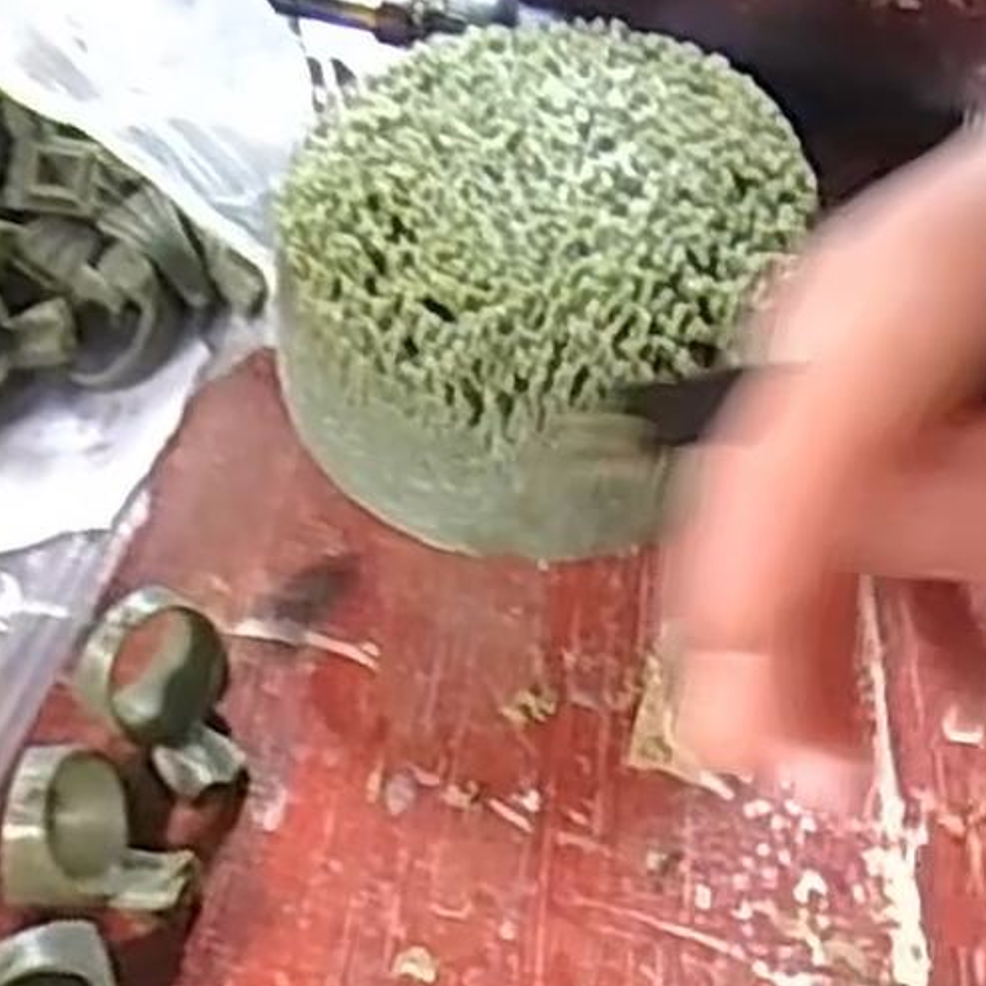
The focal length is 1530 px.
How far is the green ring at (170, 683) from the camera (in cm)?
26.1
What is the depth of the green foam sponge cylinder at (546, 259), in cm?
30.3
